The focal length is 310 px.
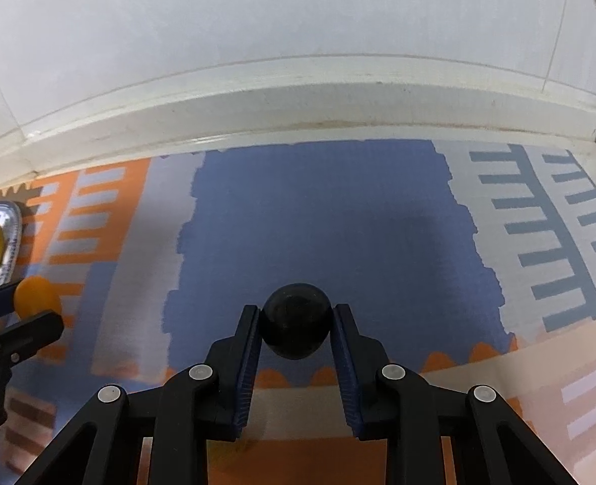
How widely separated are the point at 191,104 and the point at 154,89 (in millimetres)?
40

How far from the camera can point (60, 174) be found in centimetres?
24.6

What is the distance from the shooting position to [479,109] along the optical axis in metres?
0.235

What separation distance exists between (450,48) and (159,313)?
298 millimetres

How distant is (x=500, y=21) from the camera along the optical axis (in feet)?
0.572

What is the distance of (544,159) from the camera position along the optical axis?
8.48 inches

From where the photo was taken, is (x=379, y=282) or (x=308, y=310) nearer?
(x=308, y=310)

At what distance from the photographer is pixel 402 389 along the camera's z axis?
0.218ft

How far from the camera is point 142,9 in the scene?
0.168 metres

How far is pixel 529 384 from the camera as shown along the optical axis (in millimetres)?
119

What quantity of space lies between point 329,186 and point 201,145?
118mm

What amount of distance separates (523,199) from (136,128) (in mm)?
335

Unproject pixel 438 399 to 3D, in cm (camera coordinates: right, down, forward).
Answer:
(3.6, 4.1, 6.7)

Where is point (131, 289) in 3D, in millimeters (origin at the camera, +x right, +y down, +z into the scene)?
(-102, 30, 171)

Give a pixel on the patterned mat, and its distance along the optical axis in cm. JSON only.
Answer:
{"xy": [342, 227], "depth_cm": 18.9}

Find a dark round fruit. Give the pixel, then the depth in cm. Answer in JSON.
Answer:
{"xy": [296, 321], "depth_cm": 10.4}

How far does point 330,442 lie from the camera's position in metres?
0.118

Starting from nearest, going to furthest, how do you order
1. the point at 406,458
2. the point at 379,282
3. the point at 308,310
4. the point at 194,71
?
the point at 406,458 → the point at 308,310 → the point at 379,282 → the point at 194,71

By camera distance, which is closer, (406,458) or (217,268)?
(406,458)
